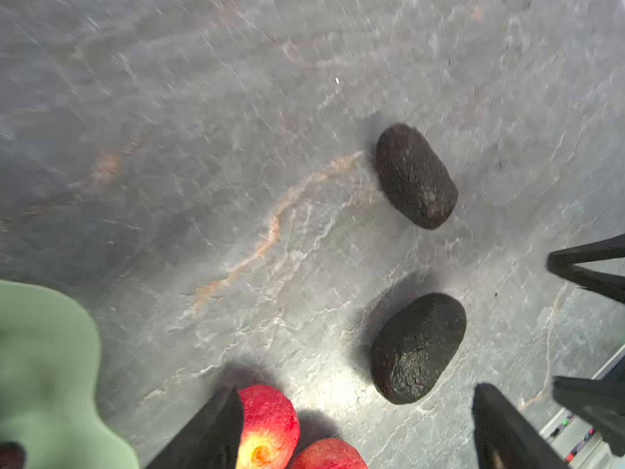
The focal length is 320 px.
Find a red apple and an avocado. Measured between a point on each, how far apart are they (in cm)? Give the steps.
Red apple: pixel (270, 433), depth ≈ 18.7 cm
Avocado: pixel (417, 342), depth ≈ 23.0 cm
Offset in the image plane ≈ 10.0 cm
Depth offset = 23.0 − 18.7 = 4.3 cm
Distance = √(offset in the image plane² + depth offset²) = √(10.0² + 4.3²) = 10.9 cm
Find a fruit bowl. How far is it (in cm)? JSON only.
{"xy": [18, 333], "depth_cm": 16.0}
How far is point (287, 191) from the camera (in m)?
0.26
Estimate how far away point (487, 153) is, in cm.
34.0
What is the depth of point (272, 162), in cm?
25.4
